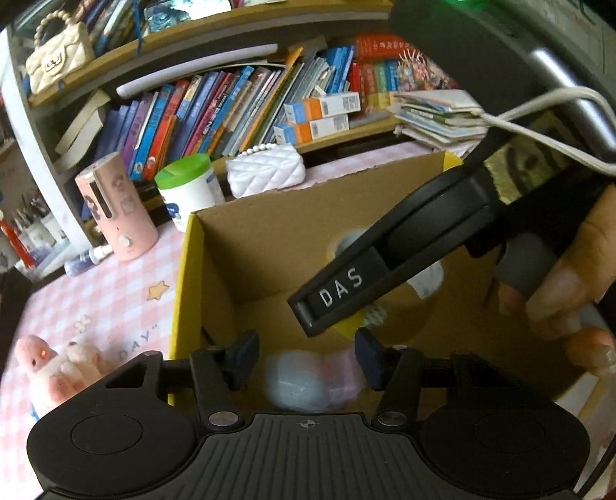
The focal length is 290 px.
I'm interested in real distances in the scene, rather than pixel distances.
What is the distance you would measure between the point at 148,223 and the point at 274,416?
1.474 feet

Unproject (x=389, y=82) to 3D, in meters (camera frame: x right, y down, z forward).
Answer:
(0.210, -0.478, 0.622)

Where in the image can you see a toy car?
[308,381]

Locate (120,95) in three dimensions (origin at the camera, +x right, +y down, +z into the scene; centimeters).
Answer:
(-32.5, -29.3, 35.0)

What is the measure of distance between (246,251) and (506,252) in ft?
0.690

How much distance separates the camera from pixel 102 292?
0.362 m

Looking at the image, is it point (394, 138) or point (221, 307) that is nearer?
point (221, 307)

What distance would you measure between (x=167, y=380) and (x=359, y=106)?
1.977 feet

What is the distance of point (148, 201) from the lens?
469mm

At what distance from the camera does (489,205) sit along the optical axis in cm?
6.9

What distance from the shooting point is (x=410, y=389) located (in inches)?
2.84

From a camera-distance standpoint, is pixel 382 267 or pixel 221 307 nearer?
pixel 382 267

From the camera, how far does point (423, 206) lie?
78 mm

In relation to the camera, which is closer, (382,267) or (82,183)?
(382,267)

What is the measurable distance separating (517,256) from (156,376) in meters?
0.134

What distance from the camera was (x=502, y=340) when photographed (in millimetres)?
212

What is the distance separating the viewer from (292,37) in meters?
0.489

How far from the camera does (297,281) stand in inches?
11.58
